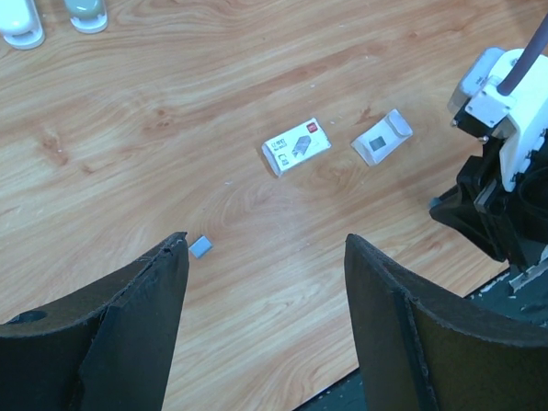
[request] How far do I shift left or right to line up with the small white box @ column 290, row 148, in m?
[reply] From here, 0.02 m to the right.
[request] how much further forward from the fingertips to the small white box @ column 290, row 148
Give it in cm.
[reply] Close to 17 cm.
